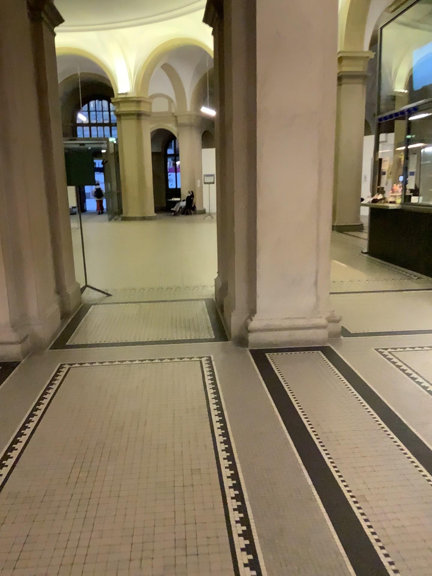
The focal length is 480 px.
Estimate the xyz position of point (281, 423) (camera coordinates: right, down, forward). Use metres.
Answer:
(0.39, 0.84, 2.84)

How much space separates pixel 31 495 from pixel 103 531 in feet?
1.50

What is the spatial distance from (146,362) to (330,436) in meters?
1.70

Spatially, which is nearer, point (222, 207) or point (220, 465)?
point (220, 465)

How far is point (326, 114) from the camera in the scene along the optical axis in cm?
403

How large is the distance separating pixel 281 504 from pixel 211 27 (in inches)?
161

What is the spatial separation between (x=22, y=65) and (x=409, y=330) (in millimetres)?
4149

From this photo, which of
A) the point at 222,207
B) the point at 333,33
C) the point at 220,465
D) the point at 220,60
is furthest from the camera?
the point at 222,207

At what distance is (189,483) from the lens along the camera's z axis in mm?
2283

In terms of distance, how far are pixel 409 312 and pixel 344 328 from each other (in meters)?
0.91

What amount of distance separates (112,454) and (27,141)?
2804mm

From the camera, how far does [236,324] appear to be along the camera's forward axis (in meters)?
4.33

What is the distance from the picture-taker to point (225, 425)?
283 cm

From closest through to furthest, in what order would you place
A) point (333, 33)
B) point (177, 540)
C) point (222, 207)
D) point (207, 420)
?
point (177, 540) → point (207, 420) → point (333, 33) → point (222, 207)

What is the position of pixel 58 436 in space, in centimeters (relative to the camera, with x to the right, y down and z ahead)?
(-89, 89, 274)

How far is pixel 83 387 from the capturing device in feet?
11.2

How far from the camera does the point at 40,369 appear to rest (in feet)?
12.4

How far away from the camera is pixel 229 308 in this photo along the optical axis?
15.2ft

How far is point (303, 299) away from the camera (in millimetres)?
4246

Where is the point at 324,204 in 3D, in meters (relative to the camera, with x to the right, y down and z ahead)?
(0.96, -0.68, 4.22)

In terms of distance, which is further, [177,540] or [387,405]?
[387,405]

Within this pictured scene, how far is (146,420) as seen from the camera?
114 inches
